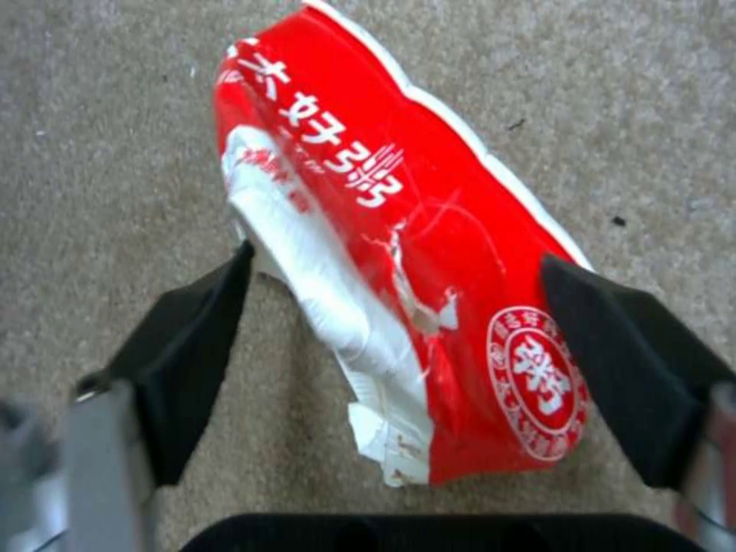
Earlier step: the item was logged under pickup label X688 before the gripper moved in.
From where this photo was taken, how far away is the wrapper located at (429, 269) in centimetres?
11.4 cm

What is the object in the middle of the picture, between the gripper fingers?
A crumpled red and white wrapper

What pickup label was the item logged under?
The item was logged under pickup label X688.

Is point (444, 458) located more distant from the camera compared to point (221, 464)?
No

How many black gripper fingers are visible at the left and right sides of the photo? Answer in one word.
Two

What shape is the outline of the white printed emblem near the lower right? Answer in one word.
Circle

